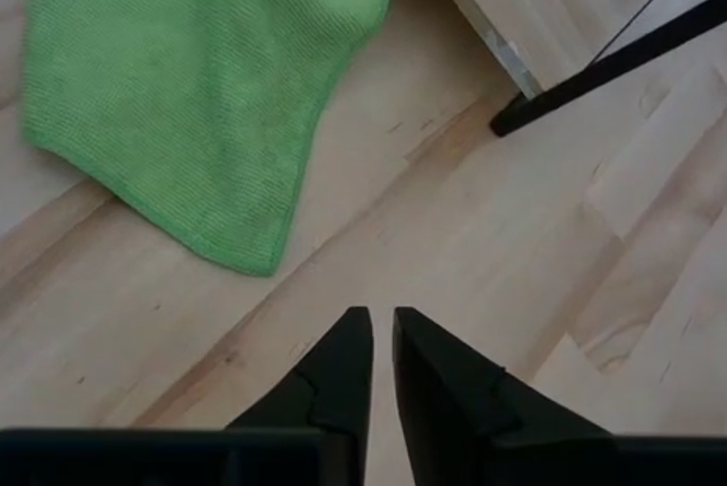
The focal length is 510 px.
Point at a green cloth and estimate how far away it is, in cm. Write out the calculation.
Position in the image: (193, 103)
Edge pixels: (24, 117), (319, 117)
Span in the image = 319 - 24 = 295 px
Real span: about 13.6 cm
Depth = focal length * real span / span in the image = 510 * 13.6 / 295 = 23.5 cm
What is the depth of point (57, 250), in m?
0.222
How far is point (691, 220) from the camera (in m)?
0.382
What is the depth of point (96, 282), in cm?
22.6
